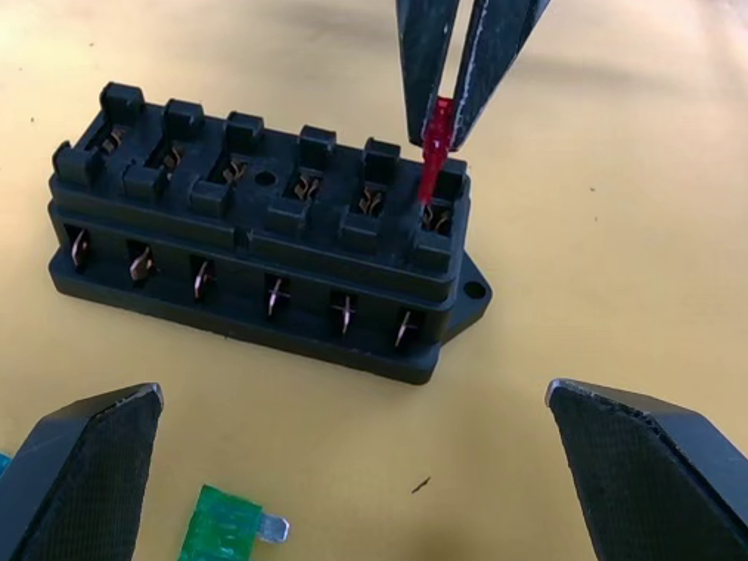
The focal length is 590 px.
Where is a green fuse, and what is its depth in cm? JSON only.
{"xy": [226, 523], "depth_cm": 11.1}
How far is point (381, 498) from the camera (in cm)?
11.9
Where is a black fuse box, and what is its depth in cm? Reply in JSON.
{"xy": [235, 228], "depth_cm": 12.7}
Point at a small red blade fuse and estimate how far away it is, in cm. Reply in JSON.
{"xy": [438, 130], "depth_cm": 11.2}
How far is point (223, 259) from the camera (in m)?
0.131
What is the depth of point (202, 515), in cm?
11.2
